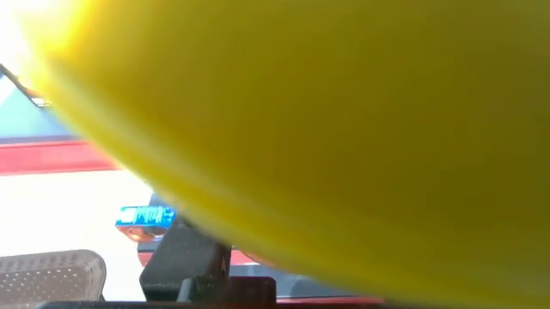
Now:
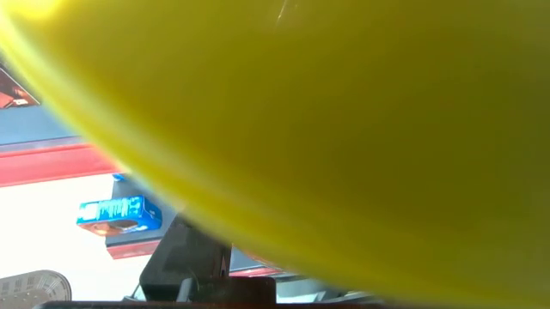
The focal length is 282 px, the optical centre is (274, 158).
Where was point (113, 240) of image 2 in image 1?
[144, 247]
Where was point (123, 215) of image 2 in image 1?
[157, 222]
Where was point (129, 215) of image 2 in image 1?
[162, 222]
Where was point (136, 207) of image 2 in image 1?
[169, 215]
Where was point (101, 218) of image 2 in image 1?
[137, 222]
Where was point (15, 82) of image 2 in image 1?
hidden
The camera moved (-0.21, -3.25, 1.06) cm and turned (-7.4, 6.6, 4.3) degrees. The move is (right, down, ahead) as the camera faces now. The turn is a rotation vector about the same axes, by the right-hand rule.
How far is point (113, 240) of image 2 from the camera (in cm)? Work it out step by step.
Match in image 1: (144, 247)
Lens distortion: small
With the camera's turn undone = (144, 247) rotated by (7.4, -6.6, -4.3) degrees = (114, 223)
Parallax in y = 223 - 240 = -17 px
Pixels from centre = 223 - 158 = 65 px
Depth = (focal length * move down - pixels from centre * move ahead) / parallax = (282 * (-3.25) - 65 * 1.06) / (-17) = (-916.5 - 68.9) / (-17) = -985.4 / (-17) = 58.0 cm
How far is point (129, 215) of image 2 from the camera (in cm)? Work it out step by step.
Match in image 1: (162, 222)
Lens distortion: small
With the camera's turn undone = (162, 222) rotated by (7.4, -6.6, -4.3) degrees = (130, 197)
Parallax in y = 197 - 215 = -18 px
Pixels from centre = 197 - 158 = 39 px
Depth = (focal length * move down - pixels from centre * move ahead) / parallax = (282 * (-3.25) - 39 * 1.06) / (-18) = (-916.5 - 41.34) / (-18) = -957.84 / (-18) = 53.2 cm
